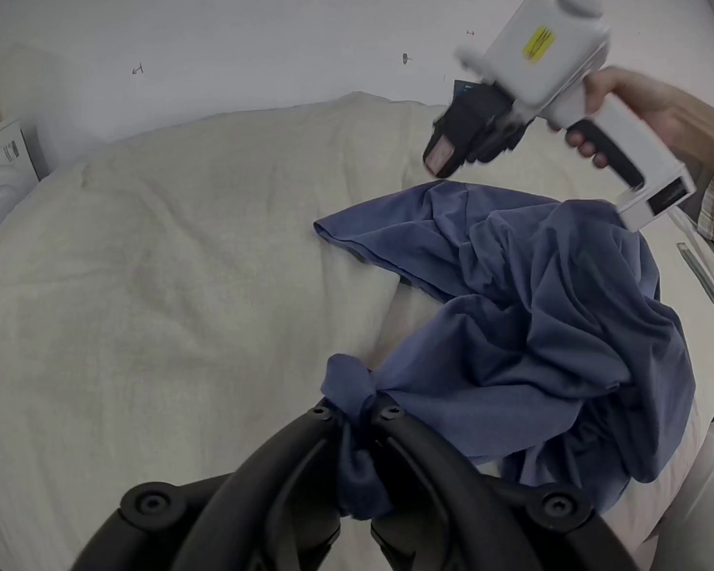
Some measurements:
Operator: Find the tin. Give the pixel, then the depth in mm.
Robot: I can't find the tin in this picture.
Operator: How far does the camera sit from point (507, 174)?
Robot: 392 mm
